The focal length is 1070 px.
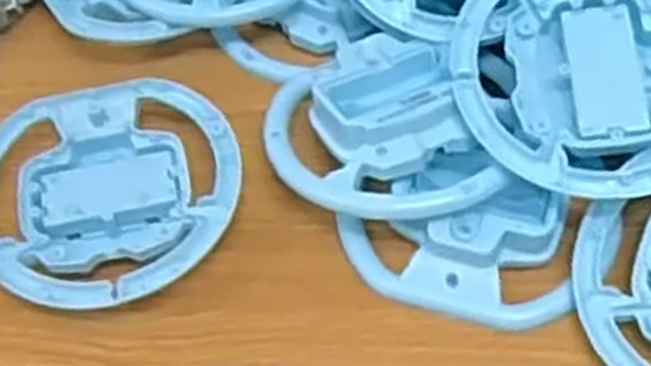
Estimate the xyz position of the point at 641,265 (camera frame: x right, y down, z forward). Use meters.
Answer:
(0.111, 0.029, 0.380)

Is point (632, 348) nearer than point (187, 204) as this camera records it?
Yes

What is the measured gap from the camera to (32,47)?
483mm

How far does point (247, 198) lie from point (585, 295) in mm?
134

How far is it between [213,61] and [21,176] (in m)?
0.107

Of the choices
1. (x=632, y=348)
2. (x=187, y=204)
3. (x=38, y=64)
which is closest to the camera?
(x=632, y=348)

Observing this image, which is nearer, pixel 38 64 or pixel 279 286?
pixel 279 286

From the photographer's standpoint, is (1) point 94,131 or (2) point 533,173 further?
(1) point 94,131

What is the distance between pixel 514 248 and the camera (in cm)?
39.1

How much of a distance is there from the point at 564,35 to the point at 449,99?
0.052 meters

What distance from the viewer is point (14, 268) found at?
1.277ft

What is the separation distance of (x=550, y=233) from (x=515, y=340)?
4.0 cm

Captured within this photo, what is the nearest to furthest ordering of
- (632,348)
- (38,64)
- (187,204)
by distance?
(632,348)
(187,204)
(38,64)

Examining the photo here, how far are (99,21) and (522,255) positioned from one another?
0.208 m

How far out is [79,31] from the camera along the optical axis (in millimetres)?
454

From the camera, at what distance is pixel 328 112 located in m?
0.398

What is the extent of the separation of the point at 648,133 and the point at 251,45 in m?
0.176

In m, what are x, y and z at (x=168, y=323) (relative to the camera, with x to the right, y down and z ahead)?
(-0.058, 0.052, 0.392)

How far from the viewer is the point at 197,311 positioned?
39.6 cm

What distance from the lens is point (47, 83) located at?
1.558 ft

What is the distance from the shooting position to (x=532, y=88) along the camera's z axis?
1.311 ft

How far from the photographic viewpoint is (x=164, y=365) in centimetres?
38.0

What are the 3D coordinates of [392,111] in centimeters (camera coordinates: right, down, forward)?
(2.5, -2.6, 39.2)
